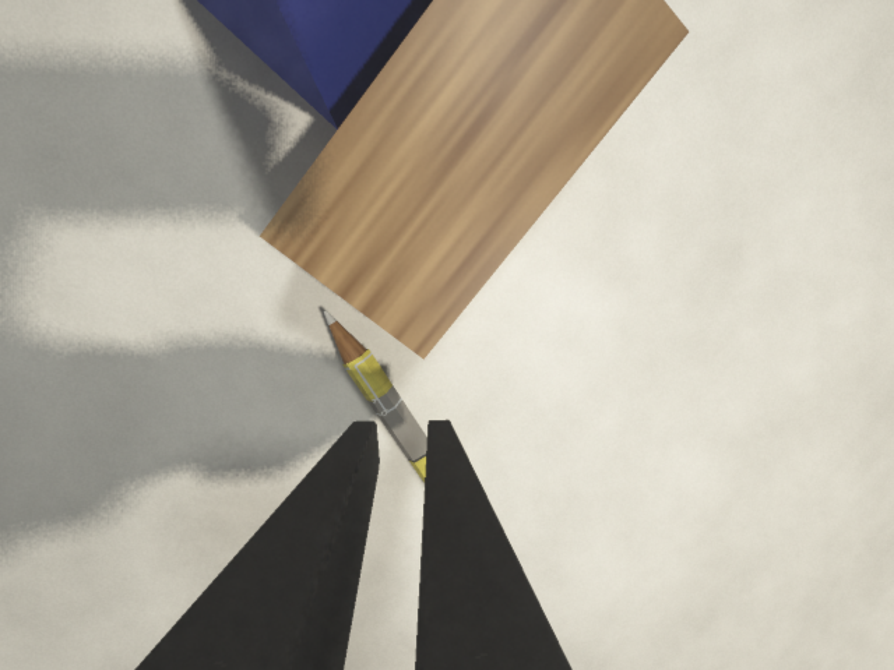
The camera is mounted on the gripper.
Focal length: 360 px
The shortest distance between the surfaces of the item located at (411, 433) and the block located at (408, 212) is 1.2 centimeters.
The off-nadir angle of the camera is 13°.
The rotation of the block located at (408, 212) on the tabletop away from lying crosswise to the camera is 51°.
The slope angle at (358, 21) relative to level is 90°.
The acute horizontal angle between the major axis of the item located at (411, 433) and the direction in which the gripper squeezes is 60°.
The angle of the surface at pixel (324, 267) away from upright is 90°.
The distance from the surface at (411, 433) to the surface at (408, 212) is 7.5 centimeters.
